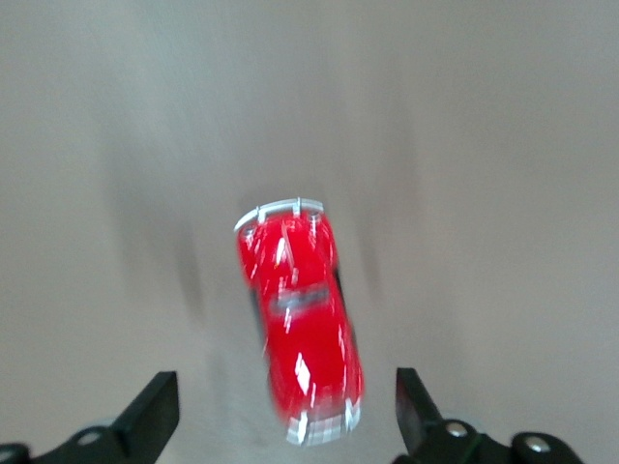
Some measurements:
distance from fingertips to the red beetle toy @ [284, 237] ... 62 millimetres
